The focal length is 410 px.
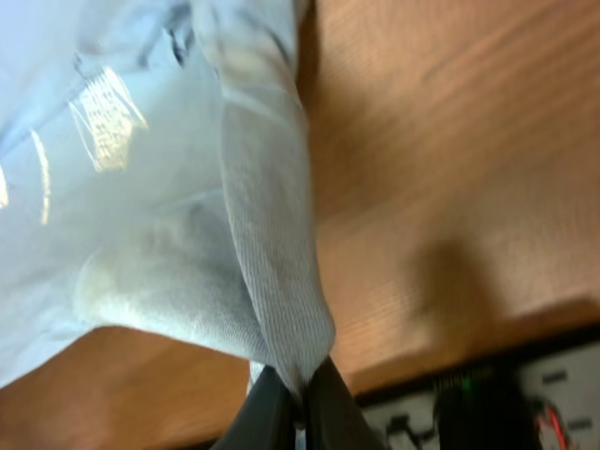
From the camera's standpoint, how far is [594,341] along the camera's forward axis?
0.858 ft

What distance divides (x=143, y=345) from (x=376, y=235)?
256 millimetres

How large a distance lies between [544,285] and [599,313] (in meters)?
0.039

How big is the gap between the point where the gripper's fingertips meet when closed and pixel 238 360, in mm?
292

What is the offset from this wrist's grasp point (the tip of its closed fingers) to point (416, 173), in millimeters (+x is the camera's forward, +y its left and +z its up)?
(177, -79, 69)

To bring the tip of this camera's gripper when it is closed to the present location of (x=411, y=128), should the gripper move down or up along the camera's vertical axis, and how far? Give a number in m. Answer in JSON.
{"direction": "up", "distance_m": 0.097}

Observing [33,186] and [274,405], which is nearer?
[274,405]

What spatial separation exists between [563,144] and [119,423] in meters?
0.489

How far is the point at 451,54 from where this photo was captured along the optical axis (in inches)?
9.56

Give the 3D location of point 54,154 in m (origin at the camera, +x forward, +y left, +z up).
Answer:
(0.345, 0.211, 0.061)

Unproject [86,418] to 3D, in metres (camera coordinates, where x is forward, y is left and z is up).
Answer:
(0.456, 0.241, -0.219)

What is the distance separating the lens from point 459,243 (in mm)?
280

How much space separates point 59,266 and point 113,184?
109 mm

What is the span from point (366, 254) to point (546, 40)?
6.76 inches

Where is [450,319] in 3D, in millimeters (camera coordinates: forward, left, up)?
(300, -112, -70)

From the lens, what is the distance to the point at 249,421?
62 mm

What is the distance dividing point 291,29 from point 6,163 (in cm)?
29.0

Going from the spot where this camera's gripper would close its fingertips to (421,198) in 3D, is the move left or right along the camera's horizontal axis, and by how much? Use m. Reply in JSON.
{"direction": "right", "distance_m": 0.084}

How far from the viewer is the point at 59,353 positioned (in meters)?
0.430

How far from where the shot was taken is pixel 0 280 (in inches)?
15.96

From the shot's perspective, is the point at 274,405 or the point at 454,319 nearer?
the point at 274,405

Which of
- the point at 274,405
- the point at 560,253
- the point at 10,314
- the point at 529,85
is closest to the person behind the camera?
the point at 274,405

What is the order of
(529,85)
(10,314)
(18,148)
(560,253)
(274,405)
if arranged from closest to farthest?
(274,405) < (529,85) < (560,253) < (18,148) < (10,314)

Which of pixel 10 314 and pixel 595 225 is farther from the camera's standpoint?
pixel 10 314

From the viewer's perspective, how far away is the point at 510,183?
0.259 m

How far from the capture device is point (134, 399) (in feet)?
1.392

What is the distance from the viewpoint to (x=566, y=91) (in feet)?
0.767
